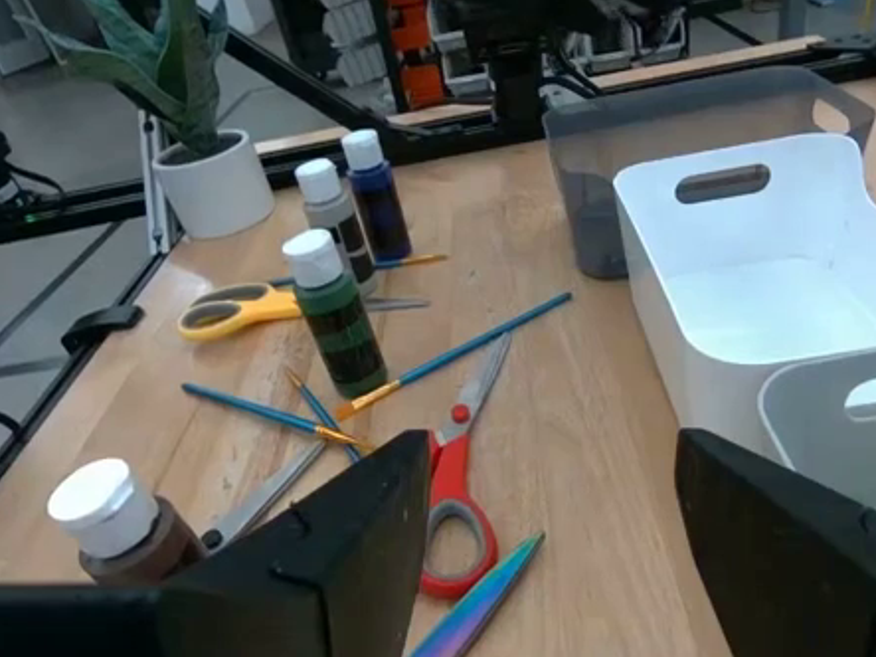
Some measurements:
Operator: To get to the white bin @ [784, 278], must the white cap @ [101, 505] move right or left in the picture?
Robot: right
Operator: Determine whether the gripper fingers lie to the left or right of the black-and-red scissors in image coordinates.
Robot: right
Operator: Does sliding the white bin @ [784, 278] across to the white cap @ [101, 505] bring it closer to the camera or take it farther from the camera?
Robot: closer
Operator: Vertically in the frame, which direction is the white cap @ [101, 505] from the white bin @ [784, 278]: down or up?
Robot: down
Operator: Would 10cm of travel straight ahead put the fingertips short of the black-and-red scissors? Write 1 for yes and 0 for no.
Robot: 1
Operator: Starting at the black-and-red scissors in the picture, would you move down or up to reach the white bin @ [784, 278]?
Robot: up
